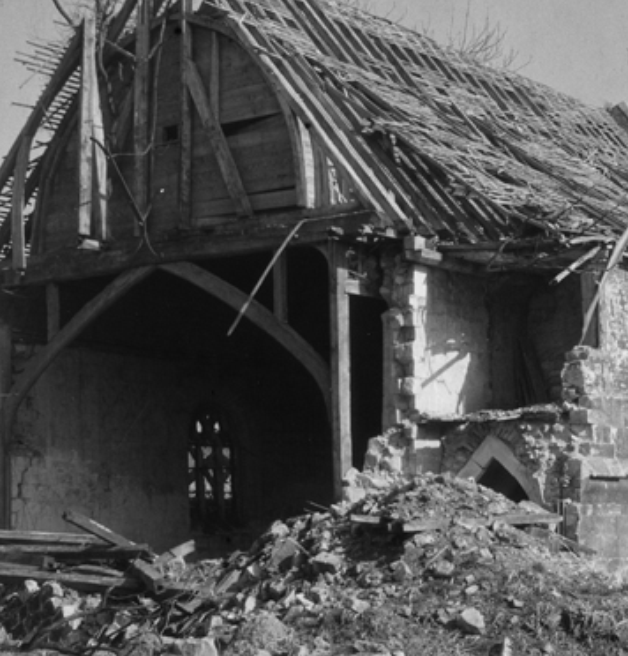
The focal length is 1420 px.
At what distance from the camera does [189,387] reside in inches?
851

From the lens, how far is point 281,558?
13132mm

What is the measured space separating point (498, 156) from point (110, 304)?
5.42 meters

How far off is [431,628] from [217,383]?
1066cm

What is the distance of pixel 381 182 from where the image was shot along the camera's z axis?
53.8 feet

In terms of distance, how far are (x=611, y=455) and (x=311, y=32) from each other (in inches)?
298

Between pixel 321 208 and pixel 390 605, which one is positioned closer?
pixel 390 605

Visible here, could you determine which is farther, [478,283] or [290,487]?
[290,487]

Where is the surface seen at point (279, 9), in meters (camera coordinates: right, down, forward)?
(-0.46, -4.34, 19.59)

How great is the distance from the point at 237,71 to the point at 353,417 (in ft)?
16.1

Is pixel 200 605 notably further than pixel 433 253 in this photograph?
No

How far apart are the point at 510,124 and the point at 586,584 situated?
401 inches

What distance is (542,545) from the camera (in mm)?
13730

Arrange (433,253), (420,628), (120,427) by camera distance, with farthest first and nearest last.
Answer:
(120,427), (433,253), (420,628)

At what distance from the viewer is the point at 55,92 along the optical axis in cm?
1913

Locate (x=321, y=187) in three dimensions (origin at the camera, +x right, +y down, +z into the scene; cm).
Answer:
(10, -165, 1681)

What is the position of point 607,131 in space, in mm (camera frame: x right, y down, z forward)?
(5412, -3627, 26003)

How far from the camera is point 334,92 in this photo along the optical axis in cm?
1797

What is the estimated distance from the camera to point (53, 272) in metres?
18.9

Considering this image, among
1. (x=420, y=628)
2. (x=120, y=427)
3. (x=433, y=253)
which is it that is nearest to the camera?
(x=420, y=628)

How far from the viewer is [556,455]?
15.3 m

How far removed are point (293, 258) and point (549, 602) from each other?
8.57 meters

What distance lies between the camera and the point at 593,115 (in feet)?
86.3
